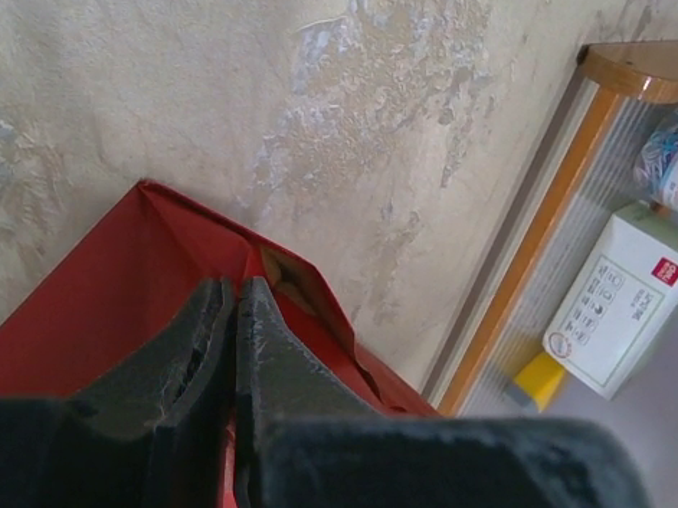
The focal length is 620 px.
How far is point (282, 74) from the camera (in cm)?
18.3
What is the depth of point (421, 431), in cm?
3.2
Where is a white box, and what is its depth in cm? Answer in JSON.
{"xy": [647, 265], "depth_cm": 35.5}
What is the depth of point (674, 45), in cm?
32.1
